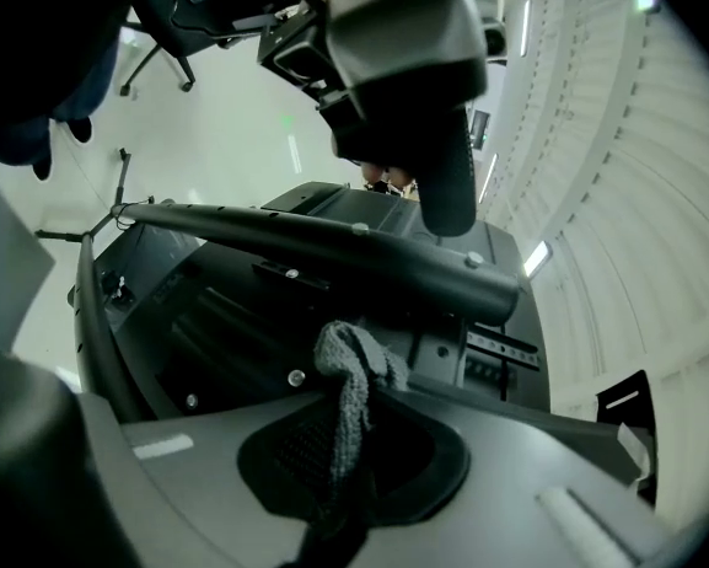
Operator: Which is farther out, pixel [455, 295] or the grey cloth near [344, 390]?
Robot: Pixel [455, 295].
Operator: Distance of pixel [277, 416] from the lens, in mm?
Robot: Approximately 58 millimetres.
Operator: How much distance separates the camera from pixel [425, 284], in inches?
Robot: Approximately 5.0 inches.
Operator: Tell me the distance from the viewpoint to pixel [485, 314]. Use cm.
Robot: Approximately 12.0 centimetres.
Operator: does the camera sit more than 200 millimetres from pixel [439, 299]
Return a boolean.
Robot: False
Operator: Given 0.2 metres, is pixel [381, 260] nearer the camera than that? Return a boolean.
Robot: True
